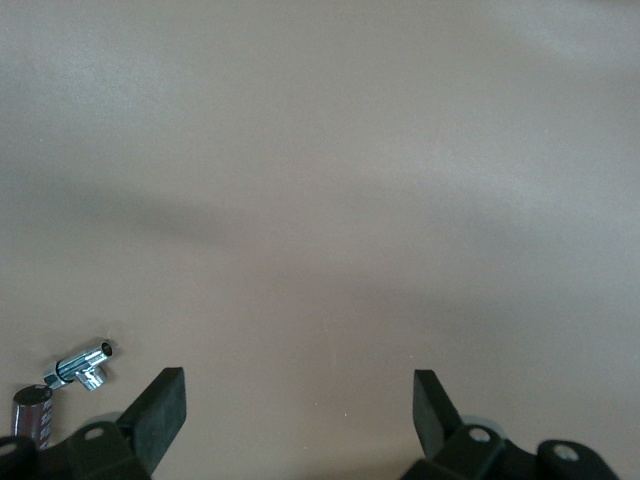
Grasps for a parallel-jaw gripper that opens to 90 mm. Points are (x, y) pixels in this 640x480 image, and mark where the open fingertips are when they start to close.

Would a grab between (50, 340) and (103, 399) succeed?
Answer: Yes

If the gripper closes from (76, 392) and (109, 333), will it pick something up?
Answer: Yes

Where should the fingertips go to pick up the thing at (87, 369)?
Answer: [[69, 342], [102, 391]]

